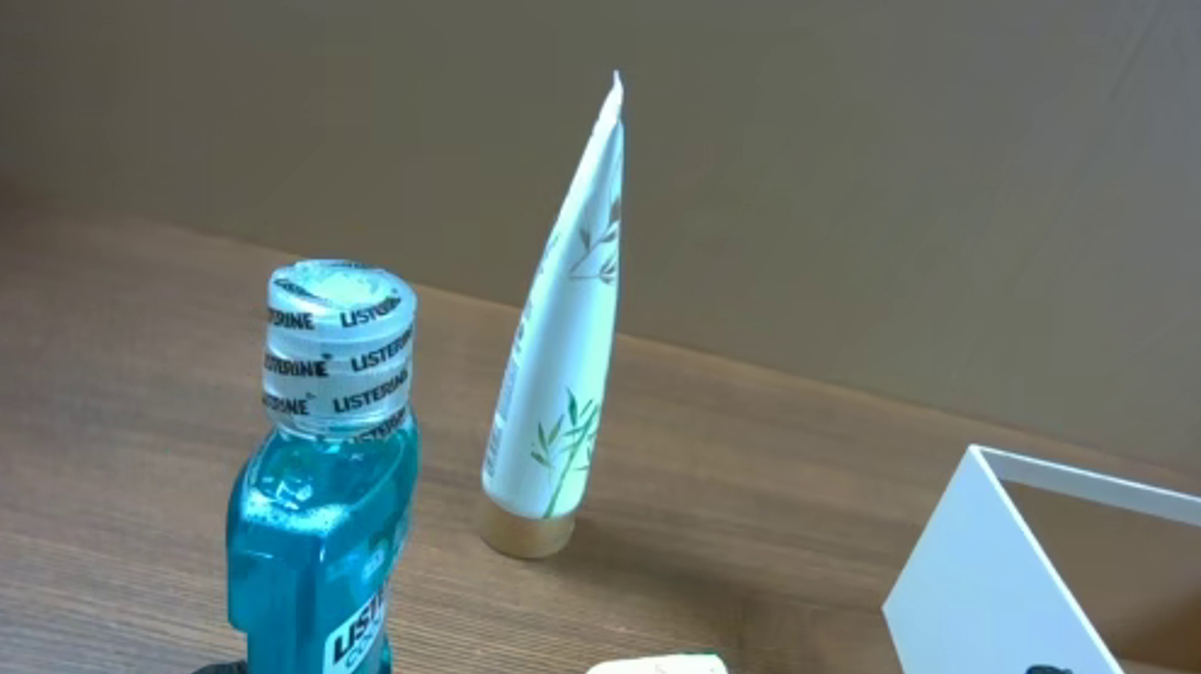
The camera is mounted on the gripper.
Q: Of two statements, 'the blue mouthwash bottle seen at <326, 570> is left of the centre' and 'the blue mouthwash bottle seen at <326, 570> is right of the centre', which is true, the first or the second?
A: The first
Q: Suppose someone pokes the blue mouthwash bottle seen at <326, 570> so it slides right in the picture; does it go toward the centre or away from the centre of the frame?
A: Toward the centre
